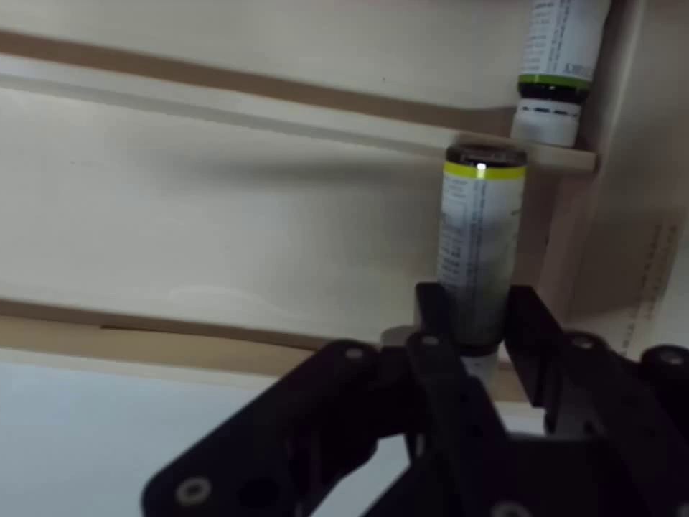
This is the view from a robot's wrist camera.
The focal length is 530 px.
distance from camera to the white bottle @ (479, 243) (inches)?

The camera is 5.9 inches from the white bottle @ (479, 243).

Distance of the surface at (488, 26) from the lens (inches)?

That's 7.0 inches.

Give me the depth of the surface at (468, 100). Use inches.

Looks like 7.2 inches.

